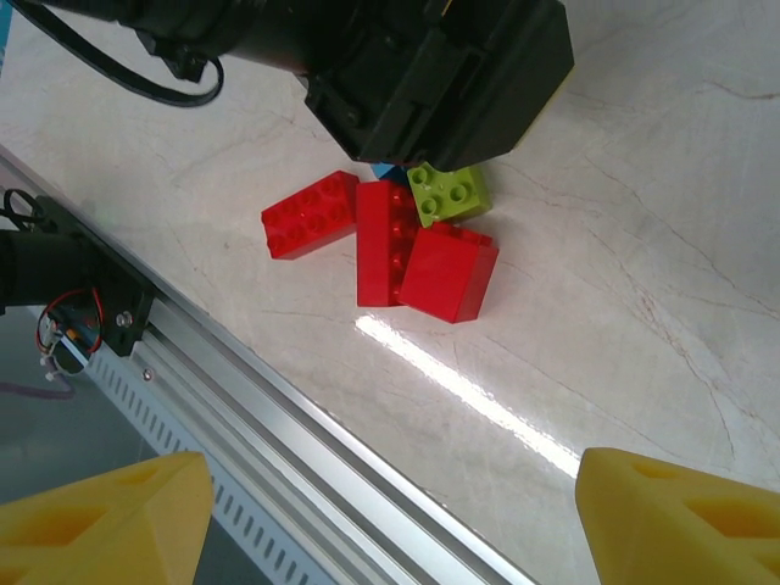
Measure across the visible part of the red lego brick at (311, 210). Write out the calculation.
Actual span ≈ 3.4 cm
Endpoints: (301, 190), (327, 243)
Span in pixels = √((327 − 301)² + (243 − 190)²) = 59 px
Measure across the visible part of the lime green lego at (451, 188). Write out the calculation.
Actual span ≈ 3.5 cm
Endpoints: (414, 199), (482, 180)
Span in pixels = √((482 − 414)² + (199 − 180)²) = 71 px
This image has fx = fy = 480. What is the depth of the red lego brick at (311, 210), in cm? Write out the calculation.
Depth = focal length × actual span ÷ span in pixels = 480 × 3.4 ÷ 59 = 27.7 cm
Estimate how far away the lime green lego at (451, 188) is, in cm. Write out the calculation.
Depth = focal length × actual span ÷ span in pixels = 480 × 3.5 ÷ 71 = 23.7 cm
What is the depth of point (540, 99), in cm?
16.6
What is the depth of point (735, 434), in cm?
19.3
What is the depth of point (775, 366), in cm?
18.6
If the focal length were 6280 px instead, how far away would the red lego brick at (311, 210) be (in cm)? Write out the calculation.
Depth = focal length × actual span ÷ span in pixels = 6280 × 3.4 ÷ 59 = 361.9 cm
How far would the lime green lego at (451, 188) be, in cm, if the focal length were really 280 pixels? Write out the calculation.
Depth = focal length × actual span ÷ span in pixels = 280 × 3.5 ÷ 71 = 13.8 cm
